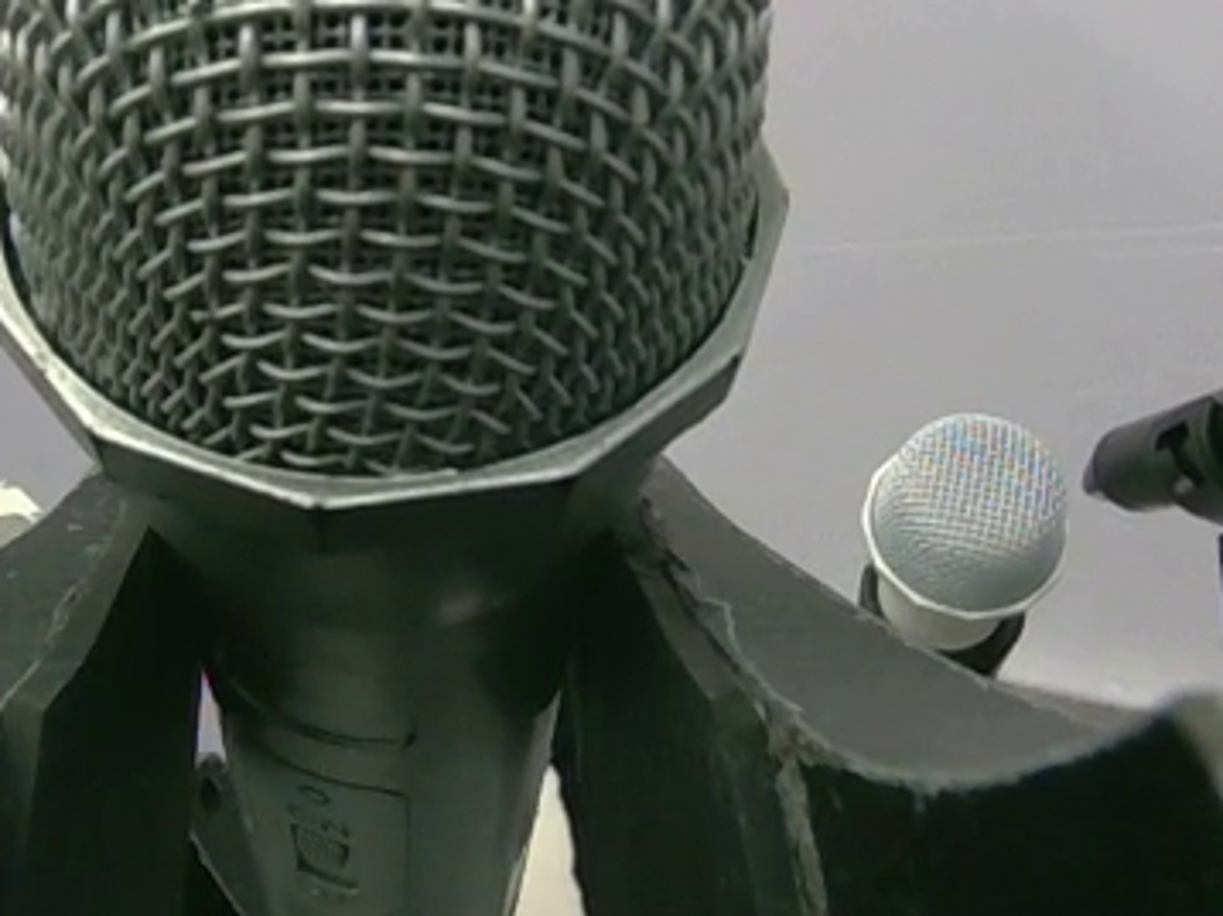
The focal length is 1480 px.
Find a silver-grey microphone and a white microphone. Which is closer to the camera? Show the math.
Silver-grey microphone: at (387, 193), depth ≈ 7.3 cm
White microphone: at (971, 483), depth ≈ 35.0 cm
Compare the depths: 7.3 < 35.0
Closer: silver-grey microphone
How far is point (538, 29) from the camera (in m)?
0.07
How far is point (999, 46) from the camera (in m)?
0.73
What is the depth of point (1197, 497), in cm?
44.5
